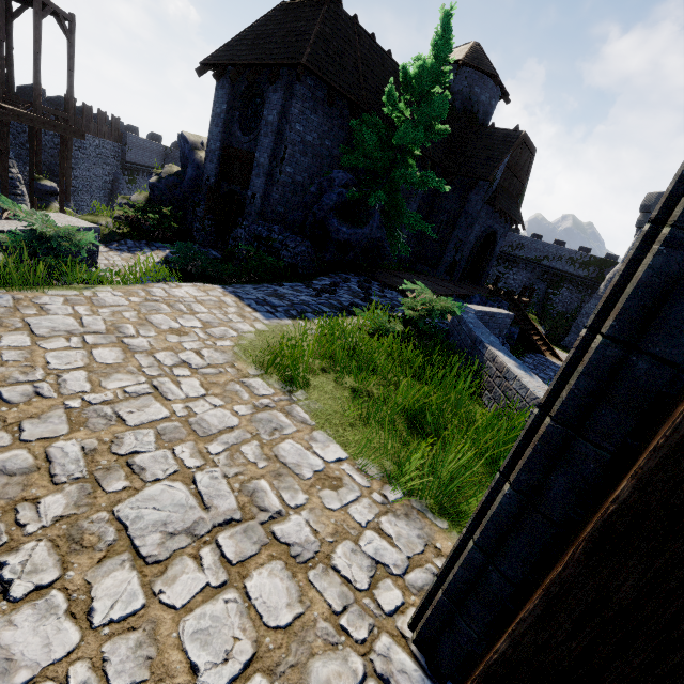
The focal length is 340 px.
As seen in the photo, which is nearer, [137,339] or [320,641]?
[320,641]

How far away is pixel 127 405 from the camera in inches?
112

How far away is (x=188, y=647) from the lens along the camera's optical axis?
1.55m

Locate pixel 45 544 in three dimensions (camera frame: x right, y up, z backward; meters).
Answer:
(-1.52, -1.04, -1.75)

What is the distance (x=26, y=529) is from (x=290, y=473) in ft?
5.06

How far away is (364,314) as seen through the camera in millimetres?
6859

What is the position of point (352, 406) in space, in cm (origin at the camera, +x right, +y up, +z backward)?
(12, -74, -394)

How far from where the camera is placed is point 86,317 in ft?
13.0

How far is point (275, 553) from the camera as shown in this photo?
6.80 ft

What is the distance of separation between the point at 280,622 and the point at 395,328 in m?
5.15

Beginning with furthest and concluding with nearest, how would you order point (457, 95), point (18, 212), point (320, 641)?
point (457, 95), point (18, 212), point (320, 641)

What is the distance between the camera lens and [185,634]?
159 centimetres

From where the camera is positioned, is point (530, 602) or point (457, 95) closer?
point (530, 602)

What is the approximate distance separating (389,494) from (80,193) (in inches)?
1494

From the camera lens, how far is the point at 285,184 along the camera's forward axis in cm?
1353

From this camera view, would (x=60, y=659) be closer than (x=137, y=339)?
Yes

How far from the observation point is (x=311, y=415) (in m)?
3.53

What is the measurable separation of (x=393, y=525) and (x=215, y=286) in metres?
5.32

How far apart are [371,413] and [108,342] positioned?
9.50ft

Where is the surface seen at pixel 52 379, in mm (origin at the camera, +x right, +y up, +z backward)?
(-2409, -316, -2850)

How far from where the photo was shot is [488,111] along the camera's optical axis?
21828mm

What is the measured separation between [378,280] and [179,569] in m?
11.5

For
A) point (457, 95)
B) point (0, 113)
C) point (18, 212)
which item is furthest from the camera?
point (457, 95)
